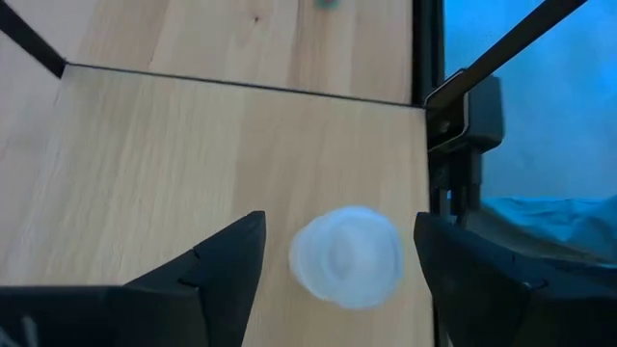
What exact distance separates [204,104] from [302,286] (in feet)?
0.351

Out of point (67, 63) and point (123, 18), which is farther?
point (123, 18)

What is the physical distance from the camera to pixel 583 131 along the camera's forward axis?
134.4cm

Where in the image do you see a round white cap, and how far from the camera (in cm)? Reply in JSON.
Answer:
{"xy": [348, 255], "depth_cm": 9.6}

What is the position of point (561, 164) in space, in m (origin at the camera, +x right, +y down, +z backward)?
(1.044, -0.050, -1.287)

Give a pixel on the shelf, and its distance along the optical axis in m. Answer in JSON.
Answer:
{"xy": [193, 153], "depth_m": 0.159}

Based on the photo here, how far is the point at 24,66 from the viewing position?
0.667 ft

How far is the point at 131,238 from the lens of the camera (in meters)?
0.145

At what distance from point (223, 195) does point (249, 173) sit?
0.055ft

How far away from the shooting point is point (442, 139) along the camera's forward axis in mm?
195

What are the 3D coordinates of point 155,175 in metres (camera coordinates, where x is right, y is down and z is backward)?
(-0.077, 0.000, -0.154)

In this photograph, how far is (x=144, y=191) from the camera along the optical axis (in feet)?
0.495

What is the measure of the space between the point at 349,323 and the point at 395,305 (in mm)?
25

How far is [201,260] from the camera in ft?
0.227

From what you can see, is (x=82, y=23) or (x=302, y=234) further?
(x=82, y=23)

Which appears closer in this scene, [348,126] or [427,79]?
[348,126]

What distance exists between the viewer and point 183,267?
0.066 metres

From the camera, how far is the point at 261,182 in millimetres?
161

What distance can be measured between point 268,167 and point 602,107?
1.846 m
